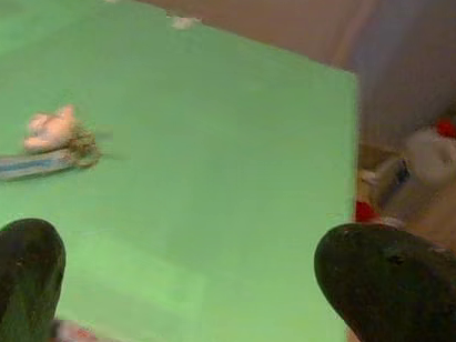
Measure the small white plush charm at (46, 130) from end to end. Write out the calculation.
Physical size ~ 4.0 cm
Endpoints: (29, 135), (76, 124)
Size in the image = sqrt((76 - 29)**2 + (135 - 124)**2) = 48 px
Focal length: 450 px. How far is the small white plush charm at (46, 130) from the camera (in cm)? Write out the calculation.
Distance from the camera = focal length * physical size / size in the image = 450 * 4.0 / 48 = 37.5 cm
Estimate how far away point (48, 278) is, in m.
0.093
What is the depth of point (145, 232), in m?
0.351
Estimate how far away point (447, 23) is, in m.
0.917
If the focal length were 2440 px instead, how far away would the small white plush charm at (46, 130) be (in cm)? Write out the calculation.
Distance from the camera = focal length * physical size / size in the image = 2440 * 4.0 / 48 = 203.3 cm
